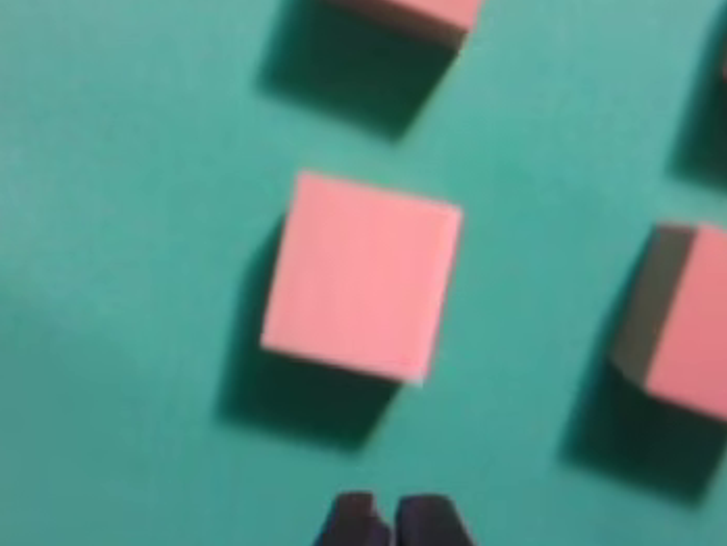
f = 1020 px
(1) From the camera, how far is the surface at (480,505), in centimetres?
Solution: 20.9 centimetres.
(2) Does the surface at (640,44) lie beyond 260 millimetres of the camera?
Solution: No.
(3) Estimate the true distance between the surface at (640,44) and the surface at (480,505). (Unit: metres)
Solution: 0.098 metres.
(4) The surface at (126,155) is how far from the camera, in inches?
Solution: 8.0 inches.
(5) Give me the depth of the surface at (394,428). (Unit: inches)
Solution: 8.2 inches.
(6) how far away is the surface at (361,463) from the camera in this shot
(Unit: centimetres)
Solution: 20.9 centimetres.
